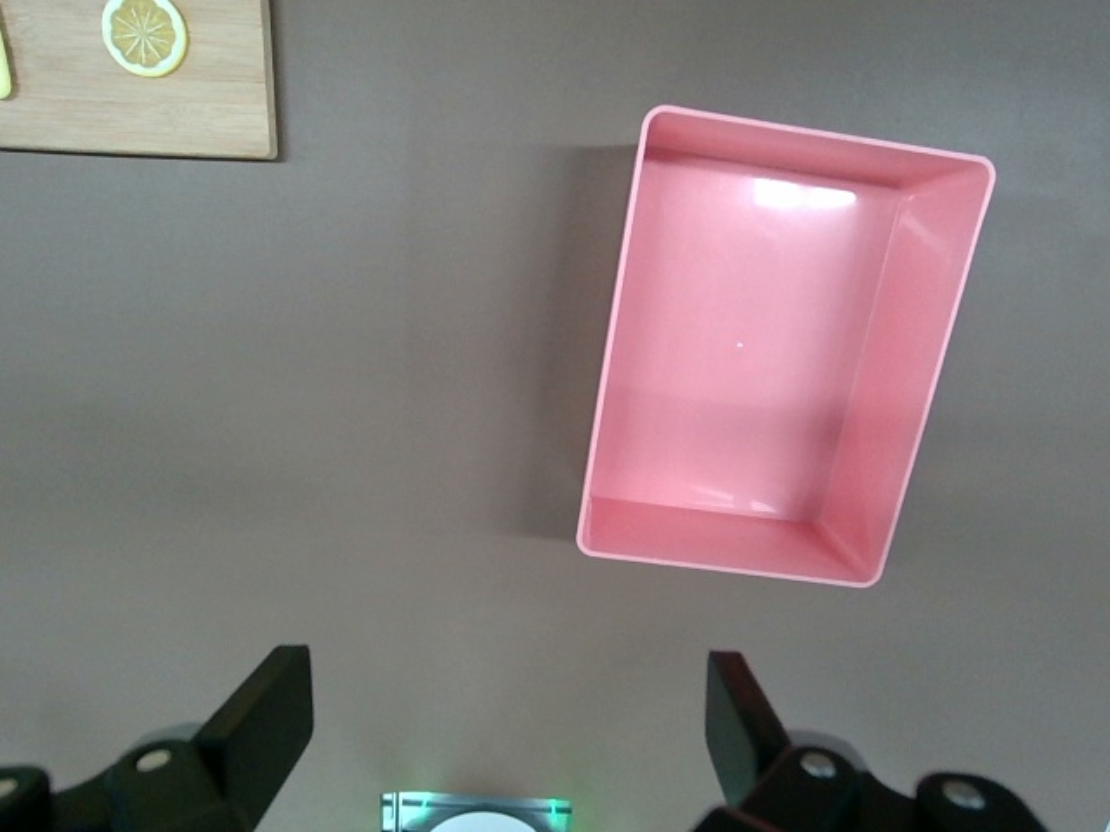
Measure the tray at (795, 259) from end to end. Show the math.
Physical size ≈ 32.5 cm
Opposite edges: (749, 573), (821, 131)
Apparent size = √((821 − 749)² + (573 − 131)²) = 448 px
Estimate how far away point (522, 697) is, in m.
0.661
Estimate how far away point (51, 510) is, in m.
0.600
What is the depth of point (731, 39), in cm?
51.0
